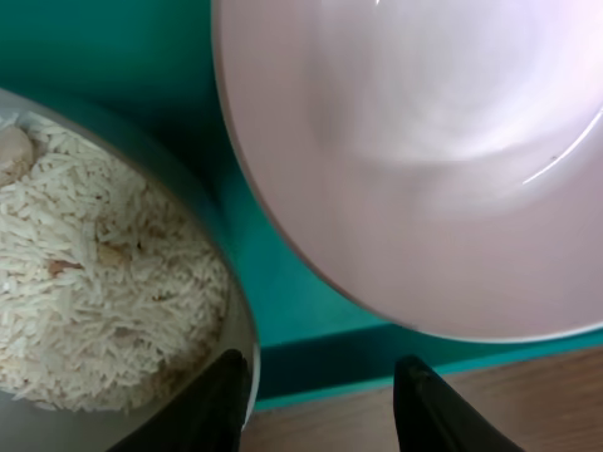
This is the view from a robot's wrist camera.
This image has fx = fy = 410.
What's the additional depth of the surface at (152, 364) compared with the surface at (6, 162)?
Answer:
about 22 mm
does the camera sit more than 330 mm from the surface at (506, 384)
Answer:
no
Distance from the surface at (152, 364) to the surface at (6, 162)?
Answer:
about 73 mm
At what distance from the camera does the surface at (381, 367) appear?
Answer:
about 139 mm
